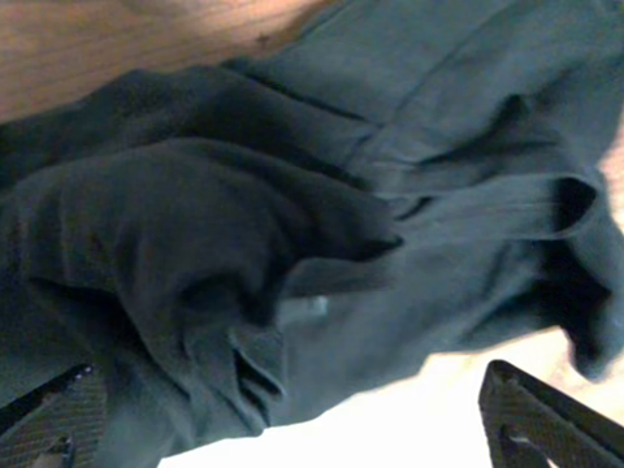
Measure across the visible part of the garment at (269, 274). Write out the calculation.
True size ≈ 13.9 cm
Endpoints: (228, 63), (299, 421)
Apparent size = √((299 − 228)² + (421 − 63)²) = 365 px
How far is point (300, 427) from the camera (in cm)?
18.6
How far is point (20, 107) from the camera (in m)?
0.152
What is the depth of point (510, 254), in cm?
19.2
